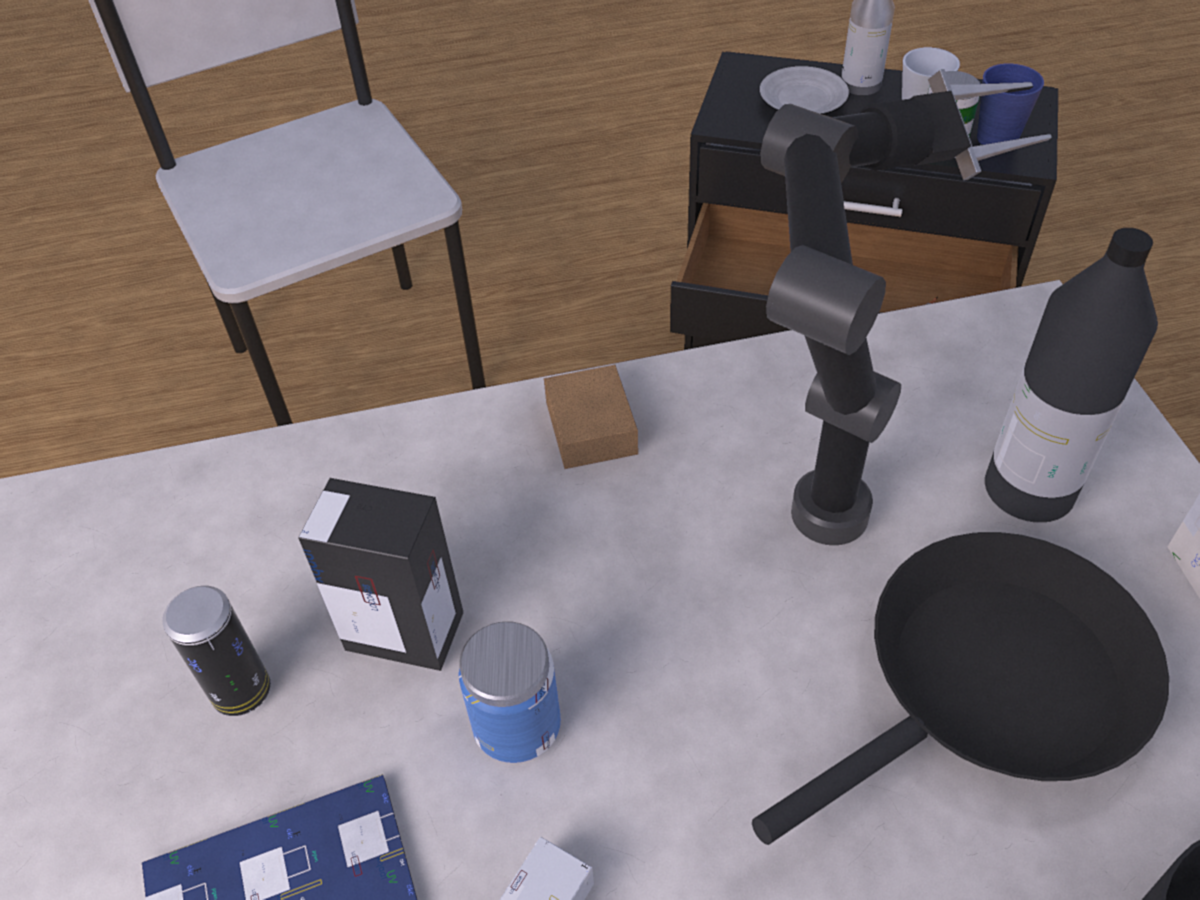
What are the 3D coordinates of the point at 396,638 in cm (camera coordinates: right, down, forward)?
(-17.7, 16.4, 96.3)

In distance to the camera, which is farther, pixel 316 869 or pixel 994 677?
pixel 994 677

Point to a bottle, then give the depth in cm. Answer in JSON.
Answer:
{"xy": [1074, 382], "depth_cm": 93.1}

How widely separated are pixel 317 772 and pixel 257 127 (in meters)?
2.34

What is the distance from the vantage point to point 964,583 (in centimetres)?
102.6

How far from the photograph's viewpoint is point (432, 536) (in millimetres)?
905

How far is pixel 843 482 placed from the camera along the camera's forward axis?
1011 mm

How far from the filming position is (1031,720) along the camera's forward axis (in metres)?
0.94

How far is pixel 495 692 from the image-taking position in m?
0.85

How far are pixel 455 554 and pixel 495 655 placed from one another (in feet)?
0.72

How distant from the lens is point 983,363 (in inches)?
47.79

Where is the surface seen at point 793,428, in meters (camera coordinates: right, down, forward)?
(0.204, -0.023, 1.163)

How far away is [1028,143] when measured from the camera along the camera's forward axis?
1044 millimetres

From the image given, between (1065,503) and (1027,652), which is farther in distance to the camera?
(1065,503)

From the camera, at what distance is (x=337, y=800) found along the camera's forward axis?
2.965 ft

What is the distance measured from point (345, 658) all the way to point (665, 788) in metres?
0.31

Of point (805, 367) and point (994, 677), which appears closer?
point (994, 677)

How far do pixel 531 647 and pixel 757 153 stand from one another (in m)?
1.11

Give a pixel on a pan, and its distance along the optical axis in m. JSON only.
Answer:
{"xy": [1004, 668], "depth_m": 0.967}
